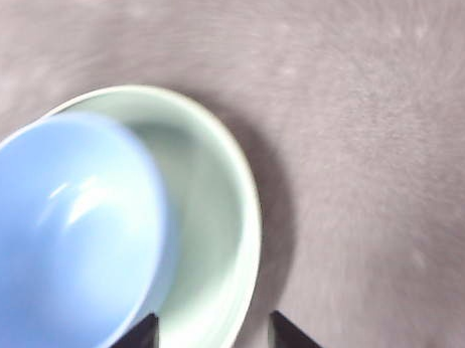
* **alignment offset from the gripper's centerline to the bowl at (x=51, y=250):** left 99 mm / down 48 mm
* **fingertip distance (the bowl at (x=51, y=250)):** 186 mm
